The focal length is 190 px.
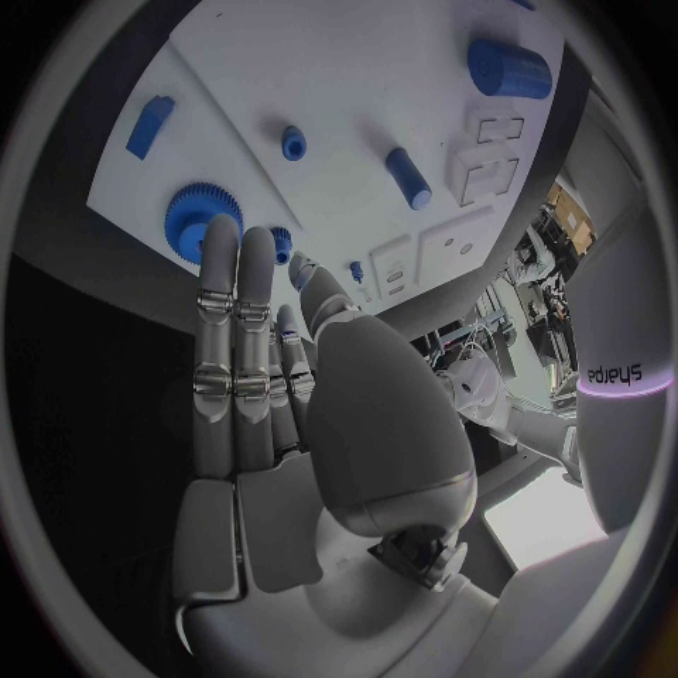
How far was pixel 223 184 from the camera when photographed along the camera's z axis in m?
0.100

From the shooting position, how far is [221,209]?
0.342 ft

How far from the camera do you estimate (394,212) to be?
163mm

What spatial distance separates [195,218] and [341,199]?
0.346 ft

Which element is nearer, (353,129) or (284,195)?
(353,129)

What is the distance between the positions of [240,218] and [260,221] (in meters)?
0.018

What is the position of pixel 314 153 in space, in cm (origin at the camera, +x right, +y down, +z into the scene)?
(-1.2, -9.0, 9.5)

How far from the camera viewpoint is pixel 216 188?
0.098 meters

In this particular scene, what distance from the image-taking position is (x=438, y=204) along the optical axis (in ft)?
0.531

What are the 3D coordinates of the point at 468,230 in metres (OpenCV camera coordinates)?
(0.175, -0.112, 0.197)

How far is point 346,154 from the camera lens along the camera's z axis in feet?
0.328

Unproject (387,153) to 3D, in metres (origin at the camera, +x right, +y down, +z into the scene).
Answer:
(0.036, -0.101, 0.103)

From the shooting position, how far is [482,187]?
5.00 inches

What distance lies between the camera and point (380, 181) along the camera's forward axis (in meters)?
0.122

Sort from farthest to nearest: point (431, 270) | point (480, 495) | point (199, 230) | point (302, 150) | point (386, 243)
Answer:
point (480, 495) > point (431, 270) > point (386, 243) > point (199, 230) > point (302, 150)

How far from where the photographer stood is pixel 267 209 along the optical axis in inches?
5.09

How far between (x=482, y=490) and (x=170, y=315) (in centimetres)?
319.3

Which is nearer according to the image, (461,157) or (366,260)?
(461,157)

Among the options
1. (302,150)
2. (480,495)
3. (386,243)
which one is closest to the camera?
(302,150)

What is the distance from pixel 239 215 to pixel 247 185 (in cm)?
1.9

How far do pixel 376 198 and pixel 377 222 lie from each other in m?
0.036

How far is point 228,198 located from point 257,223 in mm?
33

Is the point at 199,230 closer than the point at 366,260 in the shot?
Yes
